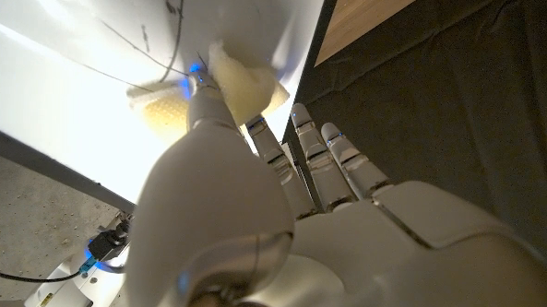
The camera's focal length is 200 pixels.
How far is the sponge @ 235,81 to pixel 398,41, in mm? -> Roughly 507 millimeters.
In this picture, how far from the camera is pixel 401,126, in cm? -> Roughly 51.8 centimeters.
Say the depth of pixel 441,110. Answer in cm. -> I'd say 44.0 centimeters.
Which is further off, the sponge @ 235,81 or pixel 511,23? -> Pixel 511,23 is farther.
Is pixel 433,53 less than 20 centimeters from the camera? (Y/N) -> N.
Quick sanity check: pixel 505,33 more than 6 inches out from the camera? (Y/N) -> Y.
